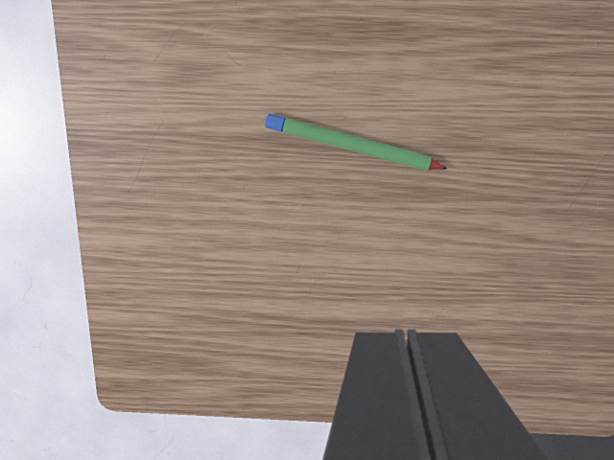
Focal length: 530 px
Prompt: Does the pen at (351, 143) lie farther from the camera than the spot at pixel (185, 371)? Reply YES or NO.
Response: NO

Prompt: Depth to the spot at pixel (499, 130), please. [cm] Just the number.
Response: 32.8

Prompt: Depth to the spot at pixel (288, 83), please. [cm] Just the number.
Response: 33.5

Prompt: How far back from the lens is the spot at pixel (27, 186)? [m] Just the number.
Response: 0.375

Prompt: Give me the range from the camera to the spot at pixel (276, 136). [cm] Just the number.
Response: 34.5

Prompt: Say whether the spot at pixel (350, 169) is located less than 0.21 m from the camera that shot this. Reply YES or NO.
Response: NO

